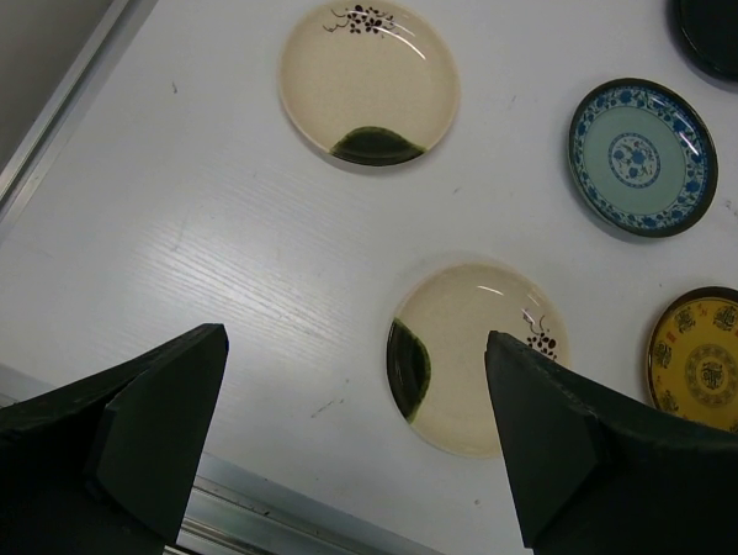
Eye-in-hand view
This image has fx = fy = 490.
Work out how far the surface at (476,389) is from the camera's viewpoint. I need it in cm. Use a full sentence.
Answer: The camera is separated from the surface at (476,389) by 38.5 cm.
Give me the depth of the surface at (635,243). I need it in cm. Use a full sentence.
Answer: The surface at (635,243) appears at a camera distance of 43.0 cm.
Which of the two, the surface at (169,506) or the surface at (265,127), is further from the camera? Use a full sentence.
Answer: Comparing the surface at (169,506) with the surface at (265,127), the object at greater depth is the surface at (265,127).
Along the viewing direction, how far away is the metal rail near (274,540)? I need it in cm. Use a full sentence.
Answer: Along the camera's viewing axis, the metal rail near (274,540) is 35.0 cm out.
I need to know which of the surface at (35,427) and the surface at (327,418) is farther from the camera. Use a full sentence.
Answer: Depth comparison of the surface at (35,427) and the surface at (327,418): the farther is the surface at (327,418).
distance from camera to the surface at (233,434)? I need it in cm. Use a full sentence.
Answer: The distance between the lens and the surface at (233,434) is 35.1 cm.
